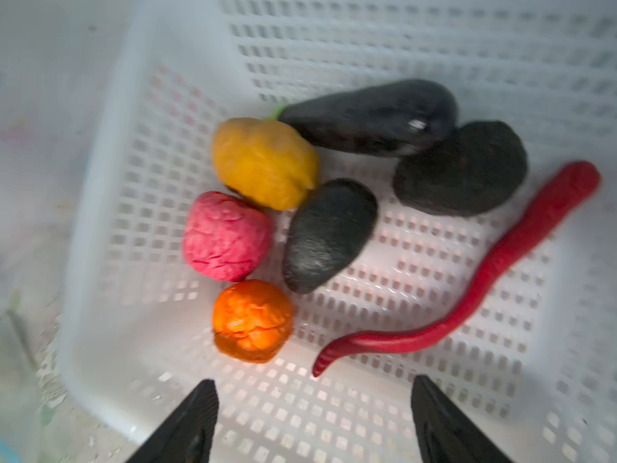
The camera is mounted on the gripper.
depth difference (point column 322, row 288 farther than the long red strip located at column 495, row 273) ... 1.7 inches
estimated depth of point column 149, row 424 ... 5.8 inches
measured depth of point column 402, row 403 ... 8.1 inches
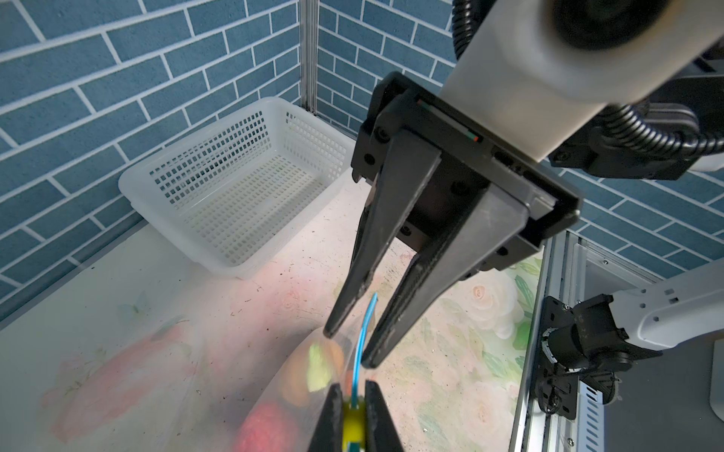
depth difference (point column 226, row 170 farther than point column 574, row 216) ... 16.8 inches
estimated depth of the white perforated basket located at column 235, row 188 ... 21.3 inches
measured depth of point column 213, row 313 ... 16.3 inches
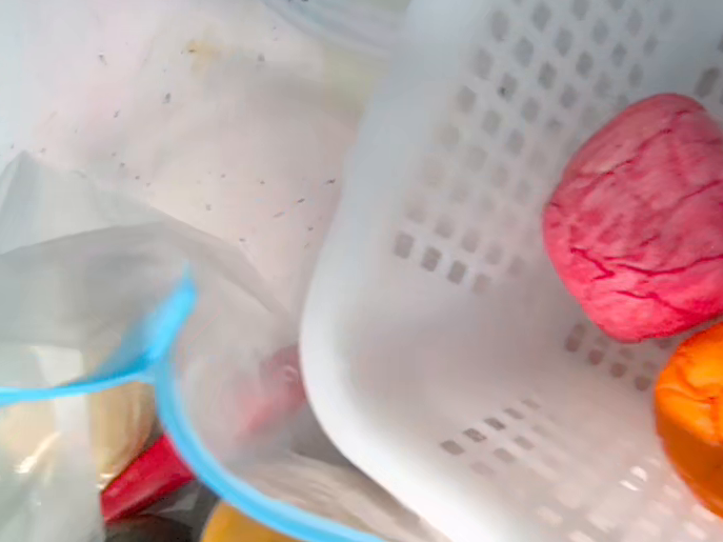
estimated depth of point column 651, row 31 ... 9.8 inches
measured depth of point column 27, row 40 ... 18.3 inches
